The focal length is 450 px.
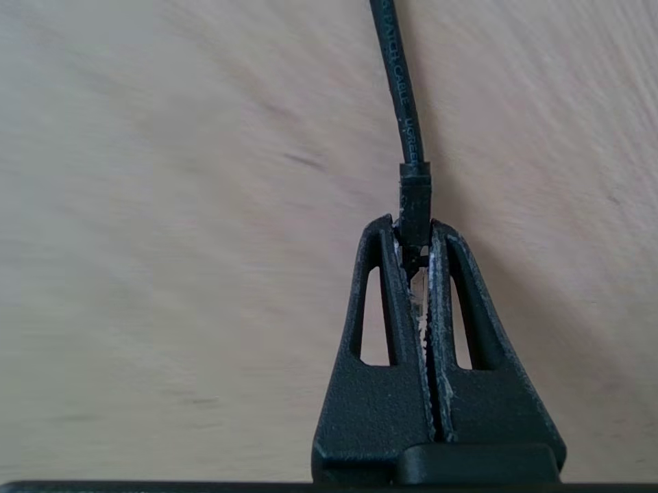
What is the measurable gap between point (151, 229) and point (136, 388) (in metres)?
0.046

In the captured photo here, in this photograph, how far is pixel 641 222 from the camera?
14.5cm

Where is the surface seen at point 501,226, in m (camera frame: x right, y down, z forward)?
(0.054, -0.006, 0.135)

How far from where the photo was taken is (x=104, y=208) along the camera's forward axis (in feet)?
0.364

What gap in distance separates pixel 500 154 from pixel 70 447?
146 mm

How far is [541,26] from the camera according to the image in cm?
11.8

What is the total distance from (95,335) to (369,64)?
0.321 ft

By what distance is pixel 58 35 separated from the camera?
9.9 cm

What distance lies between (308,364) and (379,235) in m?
0.047

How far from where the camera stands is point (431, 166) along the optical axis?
0.125 m

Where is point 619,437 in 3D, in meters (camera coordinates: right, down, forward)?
(0.124, 0.082, 0.178)

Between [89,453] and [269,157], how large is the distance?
0.097 m

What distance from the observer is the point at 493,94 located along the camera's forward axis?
4.76 inches

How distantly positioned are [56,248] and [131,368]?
3.7cm

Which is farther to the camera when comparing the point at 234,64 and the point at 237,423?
the point at 237,423

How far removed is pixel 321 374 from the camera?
0.138 metres

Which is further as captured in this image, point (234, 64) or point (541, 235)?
point (541, 235)

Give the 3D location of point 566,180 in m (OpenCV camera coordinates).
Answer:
(0.075, -0.021, 0.134)

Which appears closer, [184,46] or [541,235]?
[184,46]

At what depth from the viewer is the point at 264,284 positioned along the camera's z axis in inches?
4.93

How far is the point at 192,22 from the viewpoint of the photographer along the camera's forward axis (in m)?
0.103
